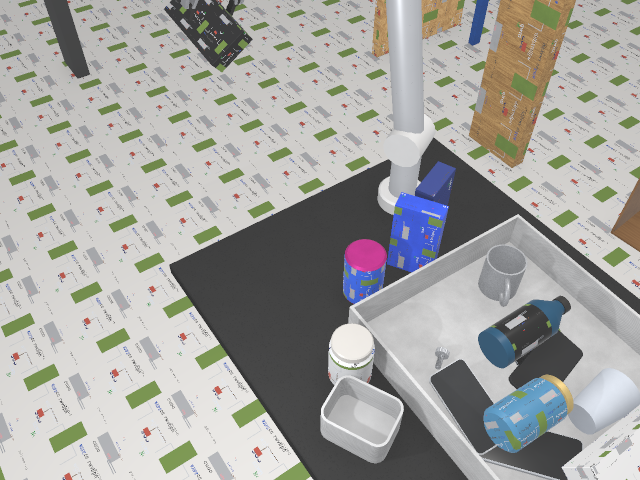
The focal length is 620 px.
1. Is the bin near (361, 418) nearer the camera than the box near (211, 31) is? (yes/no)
yes
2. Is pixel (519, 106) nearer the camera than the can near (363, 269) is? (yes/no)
no
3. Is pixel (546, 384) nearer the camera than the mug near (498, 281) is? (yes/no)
yes
